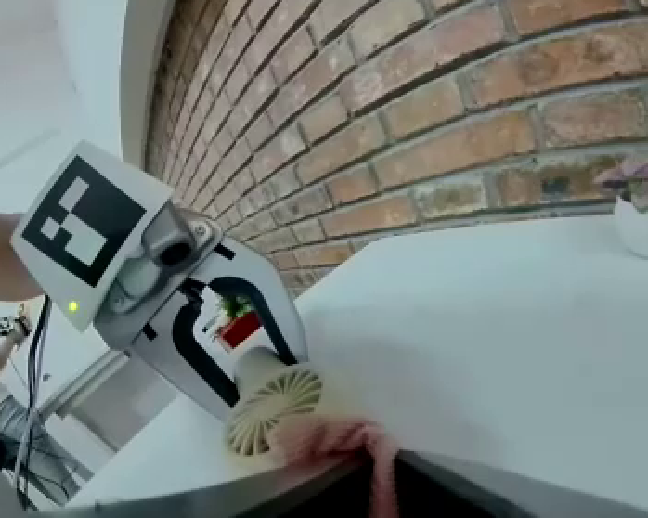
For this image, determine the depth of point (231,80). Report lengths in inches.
22.7 inches
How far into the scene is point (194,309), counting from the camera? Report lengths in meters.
0.183 meters
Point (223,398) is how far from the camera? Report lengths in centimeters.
16.9 centimeters
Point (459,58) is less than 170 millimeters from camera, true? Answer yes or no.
no
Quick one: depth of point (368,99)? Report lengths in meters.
0.365 meters
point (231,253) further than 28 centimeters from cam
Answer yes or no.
no
